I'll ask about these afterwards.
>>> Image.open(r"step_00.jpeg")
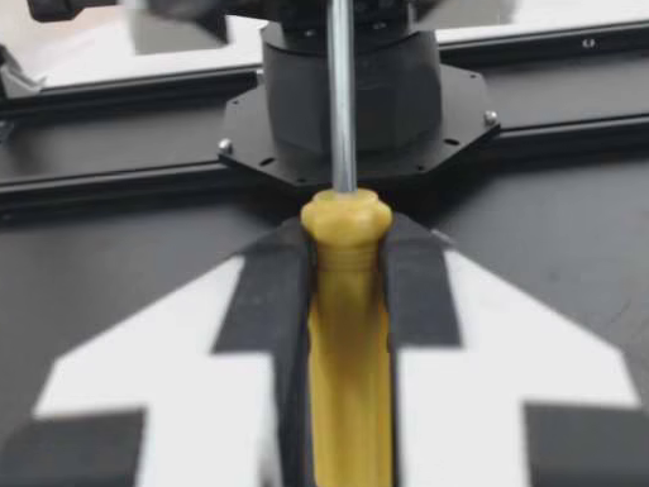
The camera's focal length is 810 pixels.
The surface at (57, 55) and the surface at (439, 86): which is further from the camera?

The surface at (57, 55).

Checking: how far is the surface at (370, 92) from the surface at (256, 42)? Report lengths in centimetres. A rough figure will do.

29 centimeters.

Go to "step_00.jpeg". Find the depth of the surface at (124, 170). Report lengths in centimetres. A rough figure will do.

59 centimeters.

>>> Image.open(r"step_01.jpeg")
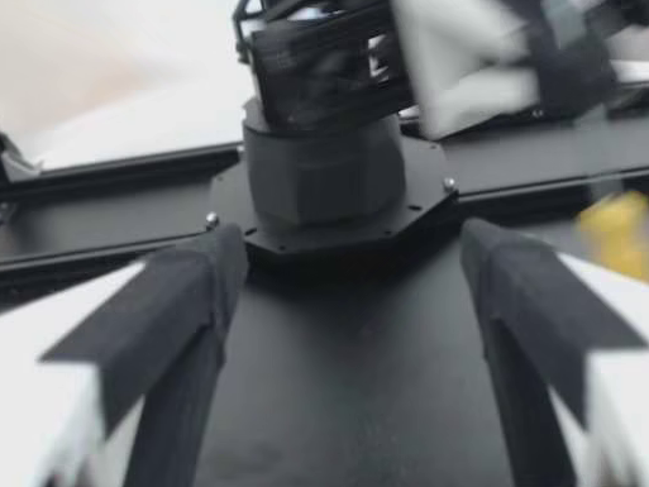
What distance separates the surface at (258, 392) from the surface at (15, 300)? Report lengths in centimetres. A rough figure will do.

25 centimeters.

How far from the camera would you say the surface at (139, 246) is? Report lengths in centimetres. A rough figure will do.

65 centimeters.

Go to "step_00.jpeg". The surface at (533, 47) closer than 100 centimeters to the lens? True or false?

True.

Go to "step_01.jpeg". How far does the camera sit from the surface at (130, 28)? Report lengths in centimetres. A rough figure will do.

80 centimeters.

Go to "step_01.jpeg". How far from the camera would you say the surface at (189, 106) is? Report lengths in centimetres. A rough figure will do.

85 centimeters.

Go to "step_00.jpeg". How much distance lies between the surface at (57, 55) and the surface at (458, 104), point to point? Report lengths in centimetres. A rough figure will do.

39 centimeters.

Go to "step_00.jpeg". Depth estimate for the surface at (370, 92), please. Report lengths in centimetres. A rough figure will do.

53 centimeters.

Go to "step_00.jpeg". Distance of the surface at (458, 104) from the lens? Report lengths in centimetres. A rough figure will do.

60 centimeters.

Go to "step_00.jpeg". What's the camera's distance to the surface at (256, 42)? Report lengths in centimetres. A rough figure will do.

78 centimeters.

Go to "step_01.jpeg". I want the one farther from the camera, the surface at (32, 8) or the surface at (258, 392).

The surface at (32, 8).

